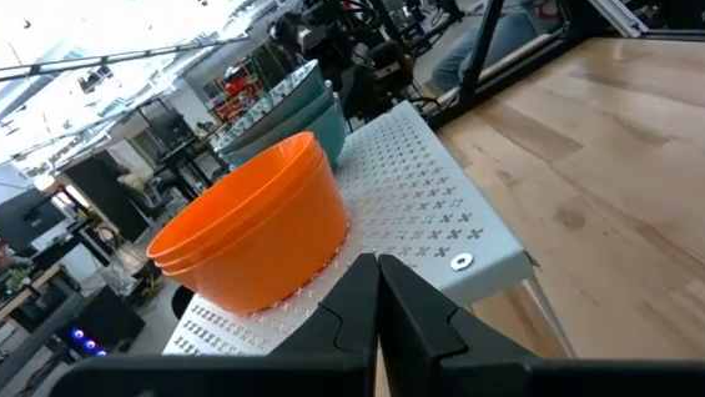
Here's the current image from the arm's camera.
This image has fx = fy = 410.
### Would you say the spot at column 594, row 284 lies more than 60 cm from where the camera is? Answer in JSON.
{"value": false}

